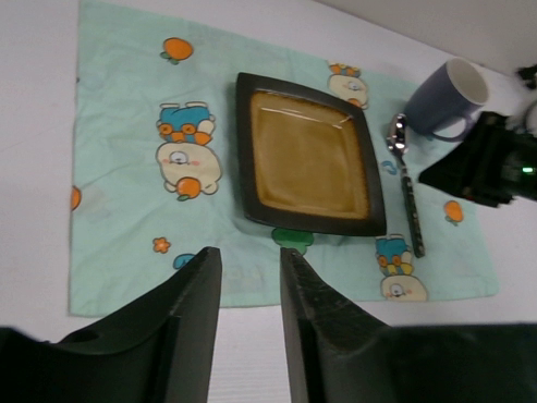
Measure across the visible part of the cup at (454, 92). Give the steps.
True size ≈ 11.4 cm
Edge pixels: (425, 134), (473, 67)
Apparent size = √((473 − 425)² + (134 − 67)²) = 82 px
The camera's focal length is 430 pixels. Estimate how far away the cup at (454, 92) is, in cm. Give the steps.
Depth = focal length × true size ÷ apparent size = 430 × 11.4 ÷ 82 = 59.8 cm
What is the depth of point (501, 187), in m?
0.454
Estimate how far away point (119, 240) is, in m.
0.391
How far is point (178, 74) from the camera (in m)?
0.493
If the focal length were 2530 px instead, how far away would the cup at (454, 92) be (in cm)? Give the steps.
Depth = focal length × true size ÷ apparent size = 2530 × 11.4 ÷ 82 = 351.7 cm
